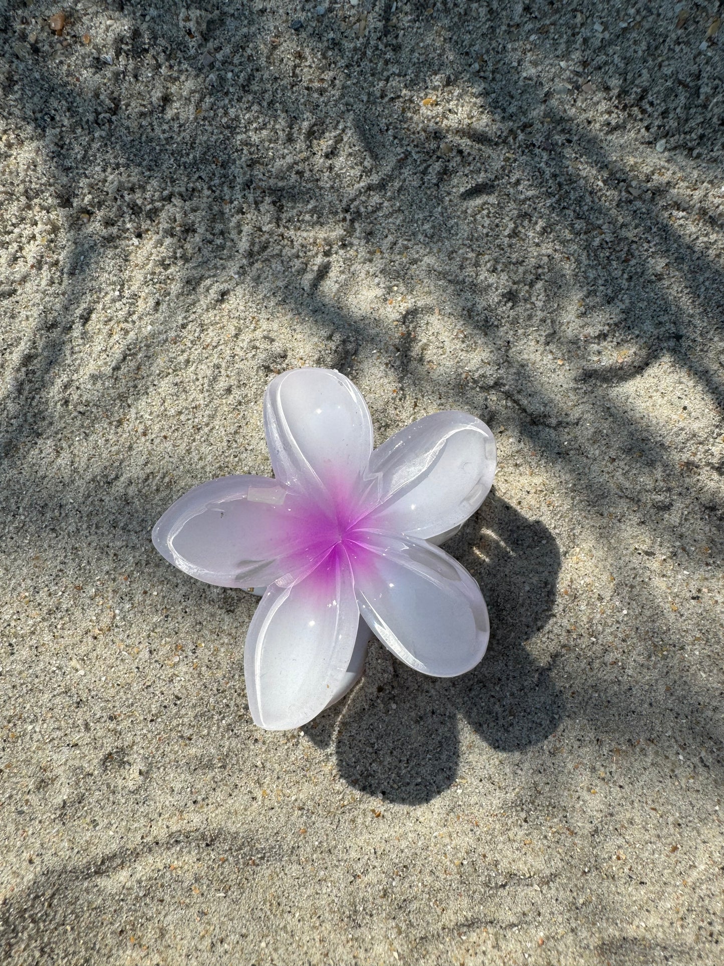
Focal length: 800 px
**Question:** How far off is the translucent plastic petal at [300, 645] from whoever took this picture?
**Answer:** 169 millimetres.

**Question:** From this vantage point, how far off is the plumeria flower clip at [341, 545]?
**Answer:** 175 millimetres.

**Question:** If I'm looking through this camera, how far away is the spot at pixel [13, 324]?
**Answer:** 205 millimetres.

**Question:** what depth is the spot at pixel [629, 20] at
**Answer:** 192 millimetres.

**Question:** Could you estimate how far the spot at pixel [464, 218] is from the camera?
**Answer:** 205 millimetres.

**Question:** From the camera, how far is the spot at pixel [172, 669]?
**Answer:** 197 millimetres.

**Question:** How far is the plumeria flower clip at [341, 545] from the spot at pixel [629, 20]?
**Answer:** 143 millimetres.

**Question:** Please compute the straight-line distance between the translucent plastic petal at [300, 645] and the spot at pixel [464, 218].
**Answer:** 115 millimetres.

